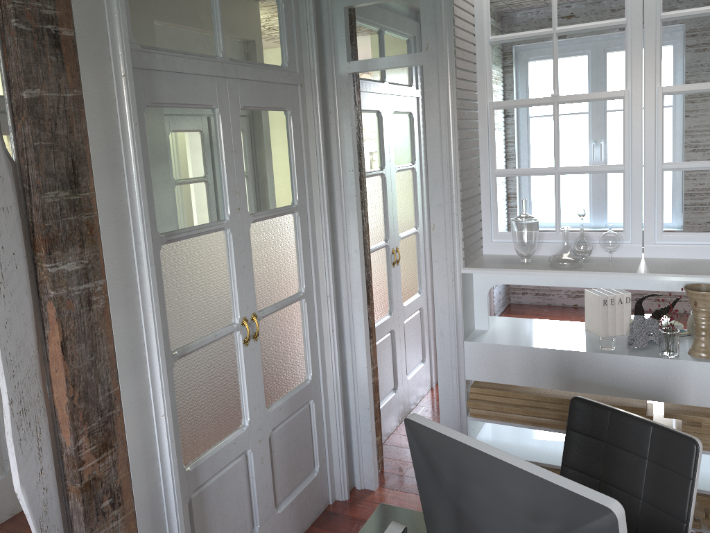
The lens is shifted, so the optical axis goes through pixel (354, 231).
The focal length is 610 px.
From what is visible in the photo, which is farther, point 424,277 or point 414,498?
point 424,277

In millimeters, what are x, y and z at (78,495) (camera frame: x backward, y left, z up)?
(-1733, 782, -742)

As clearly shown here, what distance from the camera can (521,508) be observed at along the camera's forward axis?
1.09 metres

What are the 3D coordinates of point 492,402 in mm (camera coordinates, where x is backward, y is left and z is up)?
(-2835, -636, -788)

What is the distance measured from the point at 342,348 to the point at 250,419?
747 millimetres

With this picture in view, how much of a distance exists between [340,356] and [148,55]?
1.76 m

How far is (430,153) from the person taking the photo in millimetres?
2793

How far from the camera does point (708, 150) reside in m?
2.62

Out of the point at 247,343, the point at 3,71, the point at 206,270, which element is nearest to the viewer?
the point at 3,71

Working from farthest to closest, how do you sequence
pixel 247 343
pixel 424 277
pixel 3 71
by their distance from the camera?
pixel 424 277, pixel 247 343, pixel 3 71

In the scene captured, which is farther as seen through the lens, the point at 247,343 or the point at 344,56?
the point at 344,56

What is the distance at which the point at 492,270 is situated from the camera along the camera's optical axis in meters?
2.76

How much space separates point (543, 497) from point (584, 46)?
2263 mm

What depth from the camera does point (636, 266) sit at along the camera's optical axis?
103 inches

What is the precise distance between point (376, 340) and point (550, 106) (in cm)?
163

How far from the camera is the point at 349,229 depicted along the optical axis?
9.98 ft

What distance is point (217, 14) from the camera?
2.32 metres

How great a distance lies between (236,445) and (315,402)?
2.02 ft

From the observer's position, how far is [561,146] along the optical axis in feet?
9.45

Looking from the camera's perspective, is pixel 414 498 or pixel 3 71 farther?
pixel 414 498

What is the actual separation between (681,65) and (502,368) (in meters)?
1.53

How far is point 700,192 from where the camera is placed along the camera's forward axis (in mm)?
2658

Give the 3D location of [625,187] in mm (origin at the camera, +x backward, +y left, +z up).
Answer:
(-2762, -1218, 203)
